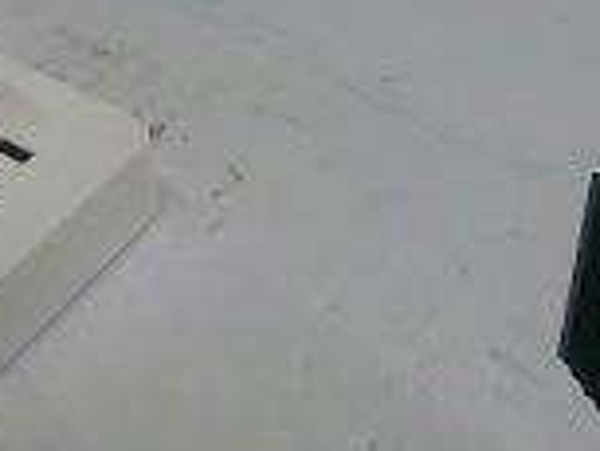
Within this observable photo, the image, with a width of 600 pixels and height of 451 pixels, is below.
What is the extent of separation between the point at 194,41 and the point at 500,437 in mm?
173

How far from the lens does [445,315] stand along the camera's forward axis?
0.23 m

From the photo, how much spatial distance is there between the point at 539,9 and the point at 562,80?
0.04m

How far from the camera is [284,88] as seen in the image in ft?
0.94

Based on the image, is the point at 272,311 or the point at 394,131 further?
the point at 394,131

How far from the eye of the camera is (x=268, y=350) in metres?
0.22

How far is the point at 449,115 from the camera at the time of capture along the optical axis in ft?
0.92

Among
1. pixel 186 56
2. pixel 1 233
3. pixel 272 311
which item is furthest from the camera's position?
pixel 186 56

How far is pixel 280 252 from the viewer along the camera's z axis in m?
0.24

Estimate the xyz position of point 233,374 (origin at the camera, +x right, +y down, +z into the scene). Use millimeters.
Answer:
(-17, 38, 214)

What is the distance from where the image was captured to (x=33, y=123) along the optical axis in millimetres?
225

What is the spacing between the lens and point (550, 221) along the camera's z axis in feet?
0.83

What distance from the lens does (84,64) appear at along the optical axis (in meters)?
0.29

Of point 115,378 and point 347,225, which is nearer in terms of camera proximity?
point 115,378

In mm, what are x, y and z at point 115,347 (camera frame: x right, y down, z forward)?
(-48, 32, 217)

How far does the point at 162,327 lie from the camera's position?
22.2 cm

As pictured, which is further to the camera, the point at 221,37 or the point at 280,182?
the point at 221,37

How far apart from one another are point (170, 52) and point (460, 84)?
0.10 m

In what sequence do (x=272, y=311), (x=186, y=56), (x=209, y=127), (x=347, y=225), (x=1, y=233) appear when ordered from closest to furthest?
1. (x=1, y=233)
2. (x=272, y=311)
3. (x=347, y=225)
4. (x=209, y=127)
5. (x=186, y=56)

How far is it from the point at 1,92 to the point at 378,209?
113 millimetres

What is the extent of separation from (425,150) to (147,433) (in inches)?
4.90

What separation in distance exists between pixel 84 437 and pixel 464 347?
0.10m

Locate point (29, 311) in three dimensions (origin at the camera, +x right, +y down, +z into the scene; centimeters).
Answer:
(-6.9, 2.2, 20.8)
